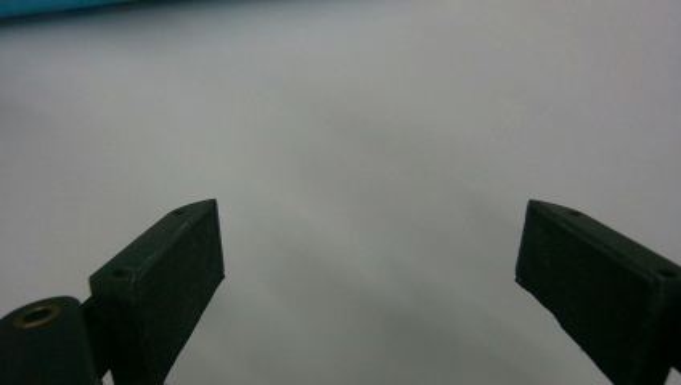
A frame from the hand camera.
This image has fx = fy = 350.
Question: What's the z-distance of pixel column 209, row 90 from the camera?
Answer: Approximately 16.1 cm.

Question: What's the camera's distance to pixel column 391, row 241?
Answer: It's 13.5 cm away.

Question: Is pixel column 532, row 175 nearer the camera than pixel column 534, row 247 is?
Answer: No

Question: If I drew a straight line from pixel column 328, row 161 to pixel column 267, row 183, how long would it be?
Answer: Around 2.8 cm, point to point.

